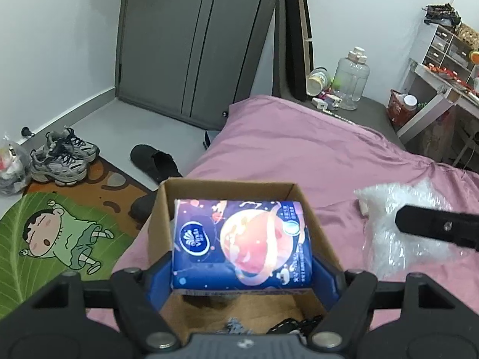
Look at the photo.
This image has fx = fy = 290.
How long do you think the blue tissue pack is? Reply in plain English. I'd say 6.5 cm.
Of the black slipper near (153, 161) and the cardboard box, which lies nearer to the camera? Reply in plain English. I'd say the cardboard box.
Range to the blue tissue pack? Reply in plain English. Around 13.2 cm.
